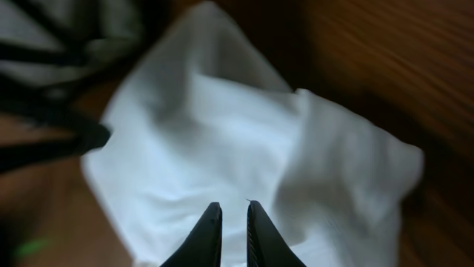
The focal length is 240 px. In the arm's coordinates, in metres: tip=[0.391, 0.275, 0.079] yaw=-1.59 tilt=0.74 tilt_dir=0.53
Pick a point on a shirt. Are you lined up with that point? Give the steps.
Shirt: pixel (222, 126)
Going straight down, the gripper lands at: (280, 203)
Offset right in the picture ≈ -0.039 m
Offset up in the picture ≈ 0.053 m
Picture right, in the arm's axes = (cos(yaw), sin(yaw)) = (cos(-1.59), sin(-1.59)) = (-0.019, -1.000)
Picture up, in the arm's axes = (-sin(yaw), cos(yaw)) = (1.000, -0.019)
Move = offset right × picture right + offset up × picture up = -0.039 × (-0.019, -1.000) + 0.053 × (1.000, -0.019) = (0.054, 0.038) m
New position = tip + move = (0.391, 0.275) + (0.054, 0.038) = (0.445, 0.313) m
Distance to move = √(0.054² + 0.038²) = 0.066 m
Lined up (within 0.02 m)? 0.066 ≥ 0.02, so no
